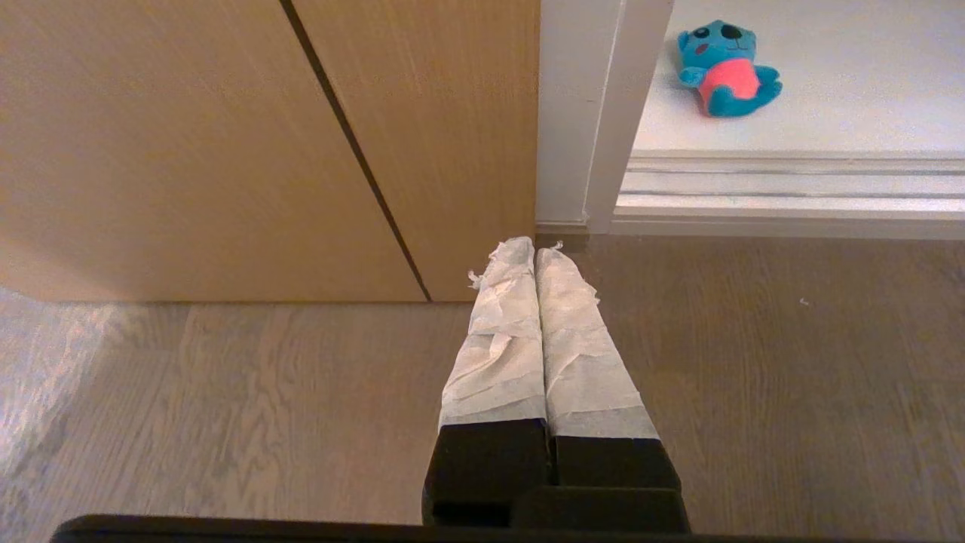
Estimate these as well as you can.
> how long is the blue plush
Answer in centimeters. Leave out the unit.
16.2
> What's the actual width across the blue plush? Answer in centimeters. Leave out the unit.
11.1
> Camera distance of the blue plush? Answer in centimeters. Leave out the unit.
73.6
